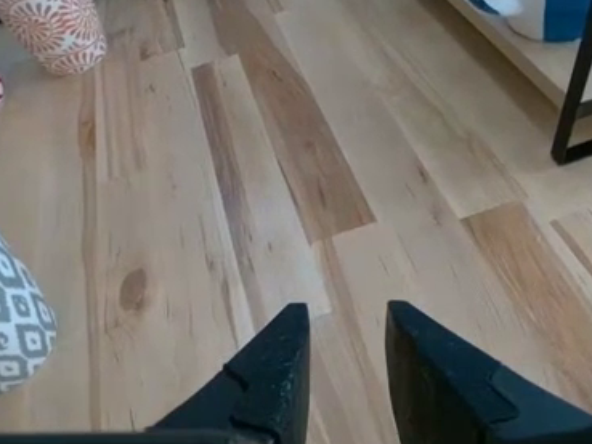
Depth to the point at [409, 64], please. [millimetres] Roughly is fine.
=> 408
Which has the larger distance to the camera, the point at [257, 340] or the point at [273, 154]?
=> point at [273, 154]
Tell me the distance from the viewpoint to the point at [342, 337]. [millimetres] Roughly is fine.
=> 270
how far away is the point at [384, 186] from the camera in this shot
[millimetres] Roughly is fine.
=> 332
